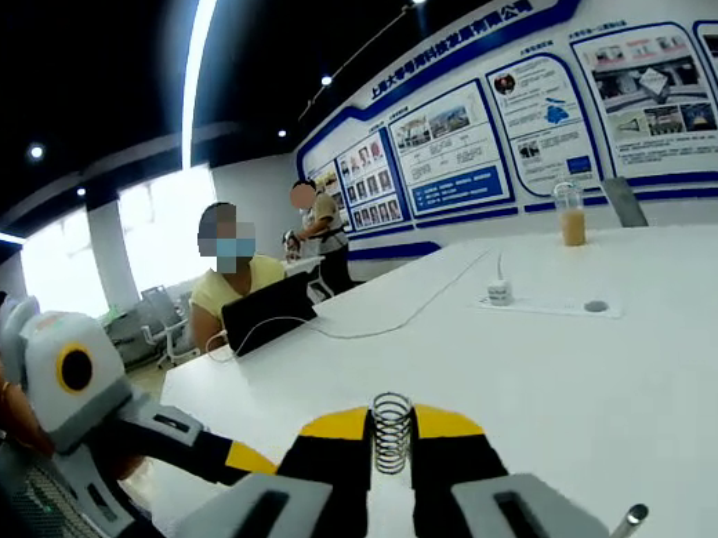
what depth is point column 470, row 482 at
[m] 0.05
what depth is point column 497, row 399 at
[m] 0.24
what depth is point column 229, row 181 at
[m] 4.37
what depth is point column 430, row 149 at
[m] 2.50
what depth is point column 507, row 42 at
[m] 1.46
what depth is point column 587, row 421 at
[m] 0.16
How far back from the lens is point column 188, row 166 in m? 3.60
